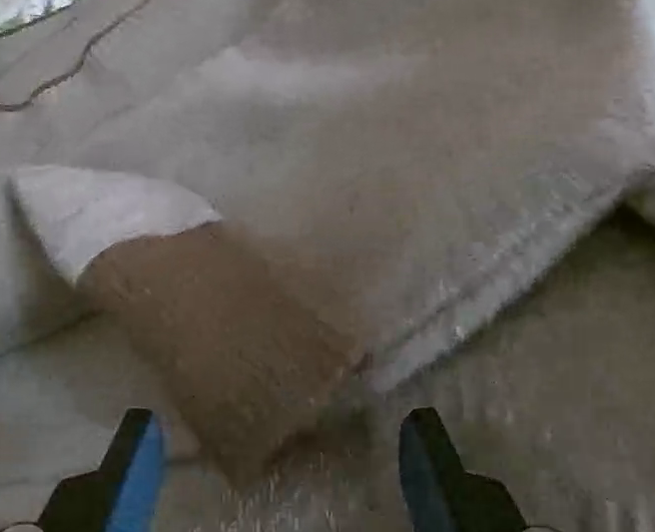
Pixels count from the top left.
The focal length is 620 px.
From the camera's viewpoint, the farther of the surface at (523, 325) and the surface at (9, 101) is the surface at (9, 101).
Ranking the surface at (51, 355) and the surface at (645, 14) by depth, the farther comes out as the surface at (51, 355).
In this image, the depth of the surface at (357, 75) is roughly 0.19 m.
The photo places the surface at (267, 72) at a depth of 0.21 m.
